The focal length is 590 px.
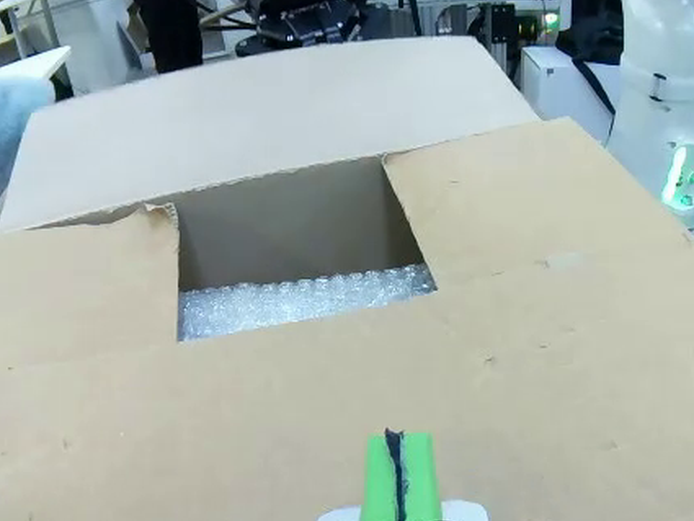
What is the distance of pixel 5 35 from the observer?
317.4 cm

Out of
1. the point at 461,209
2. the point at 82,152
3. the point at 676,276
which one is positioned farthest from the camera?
the point at 82,152

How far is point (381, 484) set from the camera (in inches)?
4.73

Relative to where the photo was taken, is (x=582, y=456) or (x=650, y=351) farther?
(x=650, y=351)

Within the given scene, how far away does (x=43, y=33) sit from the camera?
3222mm

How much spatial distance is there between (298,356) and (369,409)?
3.4 cm

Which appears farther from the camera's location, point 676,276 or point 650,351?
point 676,276

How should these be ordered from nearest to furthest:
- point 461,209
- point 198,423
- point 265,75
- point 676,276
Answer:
point 198,423 → point 676,276 → point 461,209 → point 265,75

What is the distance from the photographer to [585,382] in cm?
18.2

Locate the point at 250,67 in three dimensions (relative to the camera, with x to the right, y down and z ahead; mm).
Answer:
(-71, -142, 418)

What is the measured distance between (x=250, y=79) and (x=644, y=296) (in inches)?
11.95

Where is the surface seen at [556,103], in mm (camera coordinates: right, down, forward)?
(708, -543, 1893)

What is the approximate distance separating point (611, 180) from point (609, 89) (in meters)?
1.658

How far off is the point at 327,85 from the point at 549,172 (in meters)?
0.169

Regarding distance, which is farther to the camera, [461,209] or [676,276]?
[461,209]

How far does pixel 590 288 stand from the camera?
218mm

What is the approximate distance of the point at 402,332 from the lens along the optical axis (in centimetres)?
20.8

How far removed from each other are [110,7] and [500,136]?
368.2 cm

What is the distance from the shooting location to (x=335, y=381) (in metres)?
0.193

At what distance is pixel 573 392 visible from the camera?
180mm

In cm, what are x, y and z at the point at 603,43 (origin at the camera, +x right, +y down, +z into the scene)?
(87.3, -76.1, 181.9)

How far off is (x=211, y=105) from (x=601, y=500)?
0.336 metres

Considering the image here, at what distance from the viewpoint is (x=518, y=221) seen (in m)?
0.261
